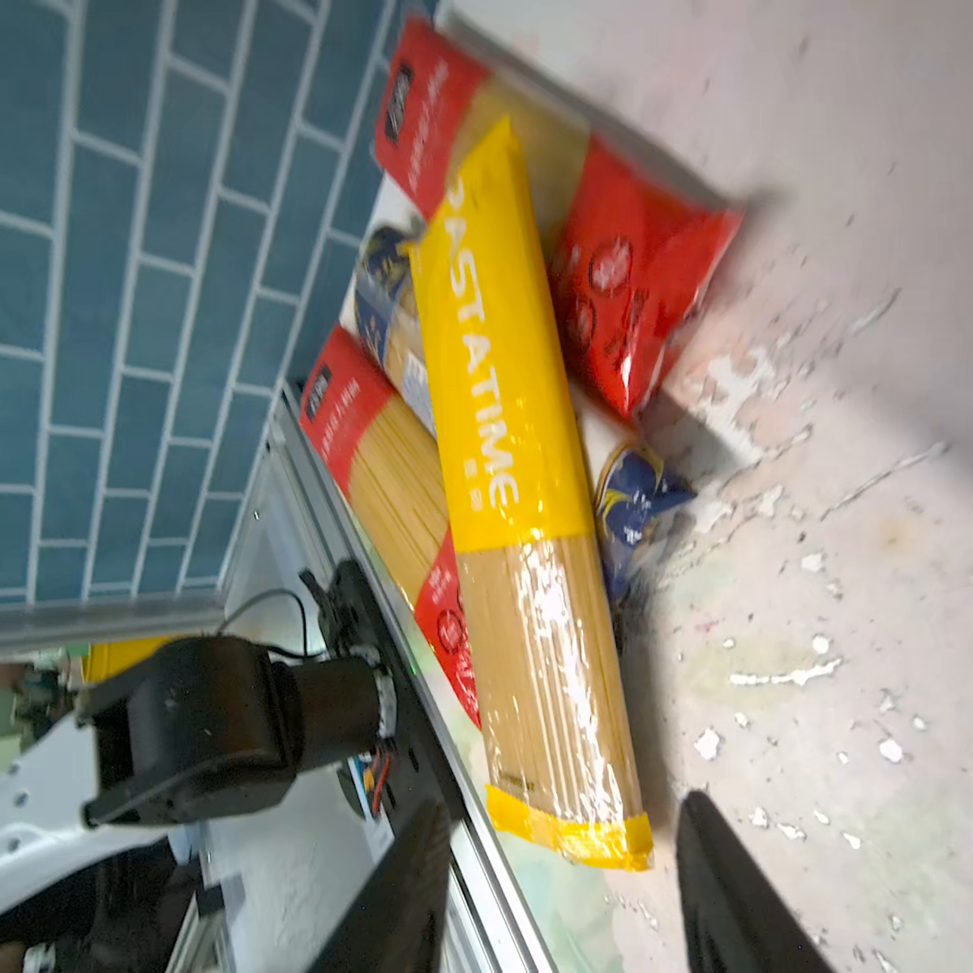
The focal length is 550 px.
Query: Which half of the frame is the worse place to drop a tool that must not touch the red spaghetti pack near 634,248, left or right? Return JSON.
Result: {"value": "right"}
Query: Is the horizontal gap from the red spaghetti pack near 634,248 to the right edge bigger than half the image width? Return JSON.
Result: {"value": "no"}
